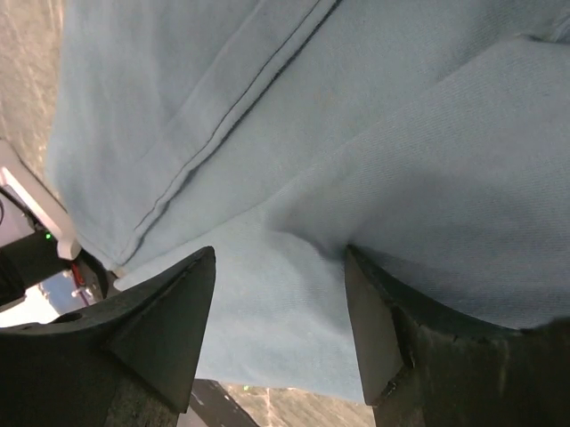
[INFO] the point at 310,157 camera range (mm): 140
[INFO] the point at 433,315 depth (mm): 78
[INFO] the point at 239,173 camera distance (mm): 174
